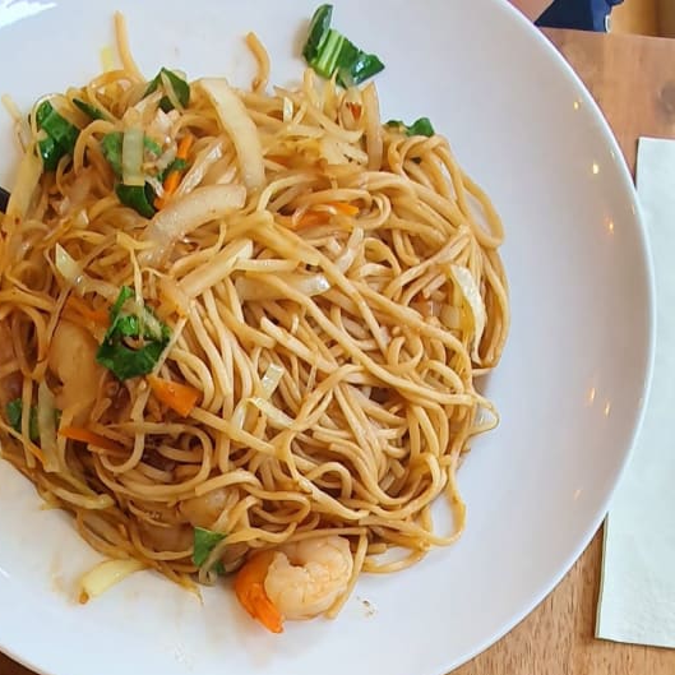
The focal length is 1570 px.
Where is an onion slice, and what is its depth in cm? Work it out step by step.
Pixel: (237, 130)
Opposite edges: (215, 78), (262, 186)
Span in pixels = √((262 − 215)² + (186 − 78)²) = 118 px
True span ≈ 3.5 cm
Depth = focal length × true span / span in pixels = 1570 × 3.5 / 118 = 46.6 cm
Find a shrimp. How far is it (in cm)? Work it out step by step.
Pixel: (309, 577)
Opposite edges: (273, 604), (348, 545)
Span in pixels = √((348 − 273)² + (604 − 545)²) = 95 px
True span ≈ 2.8 cm
Depth = focal length × true span / span in pixels = 1570 × 2.8 / 95 = 46.3 cm
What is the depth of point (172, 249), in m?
0.46
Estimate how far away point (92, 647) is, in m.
0.45
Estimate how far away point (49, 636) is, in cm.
44.9
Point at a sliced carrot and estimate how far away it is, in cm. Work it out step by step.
Pixel: (258, 592)
Opposite edges: (250, 556), (269, 630)
Span in pixels = √((269 − 250)² + (630 − 556)²) = 76 px
True span ≈ 2.2 cm
Depth = focal length × true span / span in pixels = 1570 × 2.2 / 76 = 45.4 cm
